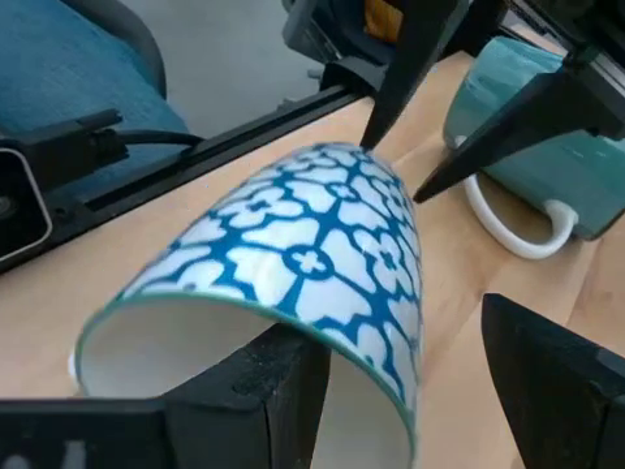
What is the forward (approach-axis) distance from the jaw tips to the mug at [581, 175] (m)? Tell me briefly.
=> Roughly 0.138 metres ahead of the tips.
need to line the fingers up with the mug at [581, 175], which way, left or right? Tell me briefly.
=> Confirmed: right.
